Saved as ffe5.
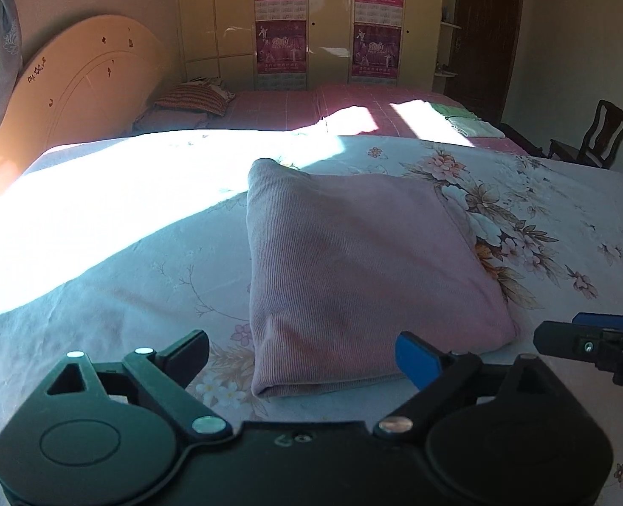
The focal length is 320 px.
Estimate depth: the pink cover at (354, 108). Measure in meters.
Roughly 1.422 m
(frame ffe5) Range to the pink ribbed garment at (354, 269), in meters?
Roughly 0.283 m
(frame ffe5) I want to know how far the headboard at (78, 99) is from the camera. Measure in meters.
Roughly 0.824 m
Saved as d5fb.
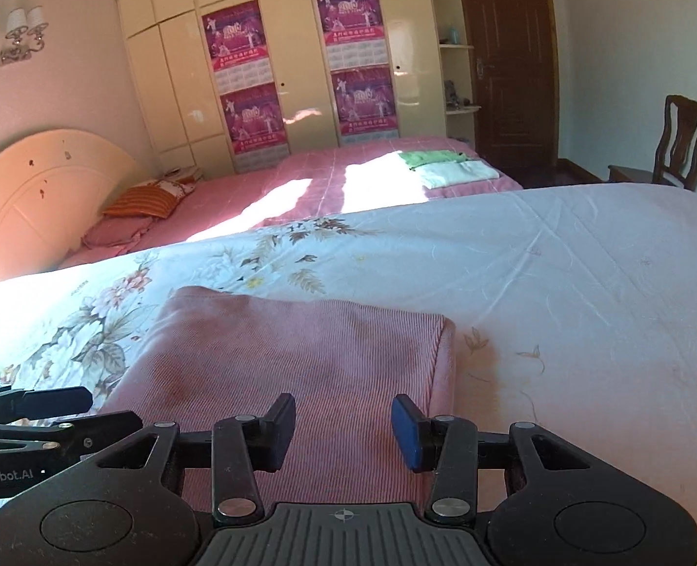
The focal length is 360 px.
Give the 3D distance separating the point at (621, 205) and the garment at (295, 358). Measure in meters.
Roughly 0.450 m
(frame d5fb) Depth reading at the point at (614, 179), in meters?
Roughly 1.625 m
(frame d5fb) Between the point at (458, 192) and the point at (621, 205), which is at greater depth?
The point at (458, 192)
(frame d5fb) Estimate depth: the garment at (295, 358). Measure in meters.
Roughly 0.237 m
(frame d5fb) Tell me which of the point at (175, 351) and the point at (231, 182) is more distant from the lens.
The point at (231, 182)
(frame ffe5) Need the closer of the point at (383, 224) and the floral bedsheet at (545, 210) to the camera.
The point at (383, 224)
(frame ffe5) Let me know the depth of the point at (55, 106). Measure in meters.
Roughly 0.704 m
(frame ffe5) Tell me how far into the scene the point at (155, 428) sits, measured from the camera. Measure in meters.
Roughly 0.054 m
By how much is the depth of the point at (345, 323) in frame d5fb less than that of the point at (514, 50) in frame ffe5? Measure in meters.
2.050 m
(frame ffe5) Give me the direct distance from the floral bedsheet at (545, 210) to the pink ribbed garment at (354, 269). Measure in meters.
Roughly 0.398 m
